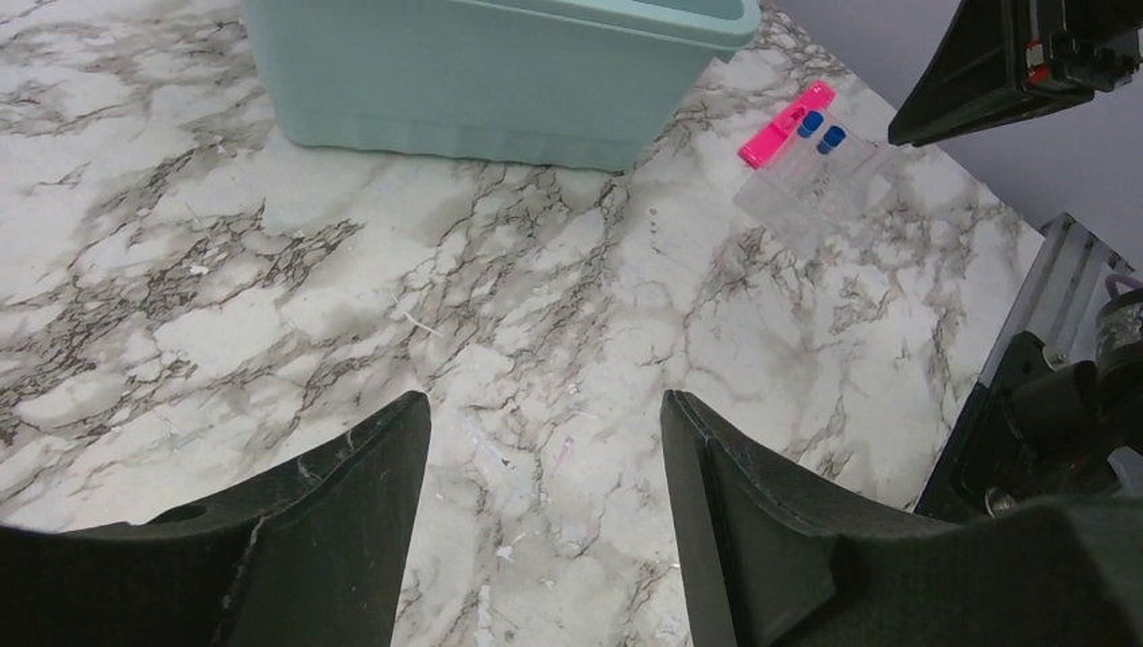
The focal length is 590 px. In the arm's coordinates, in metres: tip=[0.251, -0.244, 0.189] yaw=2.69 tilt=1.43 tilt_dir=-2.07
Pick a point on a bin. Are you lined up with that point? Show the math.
Bin: at (500, 68)
Where the gripper would land if lowered vertically: (456, 541)
Error right in the image ≈ -0.012 m, after correcting for the viewing angle (in raw pixels, the point is right of the landing spot)
Error up in the image ≈ 0.232 m
Image right, in the arm's axes = (cos(yaw), sin(yaw)) = (cos(2.69), sin(2.69)) = (-0.900, 0.436)
Image up, in the arm's axes = (-sin(yaw), cos(yaw)) = (-0.436, -0.900)
Move = error right × image right + error up × image up = -0.012 × (-0.900, 0.436) + 0.232 × (-0.436, -0.900) = (-0.090, -0.214) m
New position = tip + move = (0.251, -0.244) + (-0.090, -0.214) = (0.161, -0.458) m
Length of the move = √((-0.090)² + (-0.214)²) = 0.232 m
Lined up (within 0.02 m)? 0.232 ≥ 0.02, so no
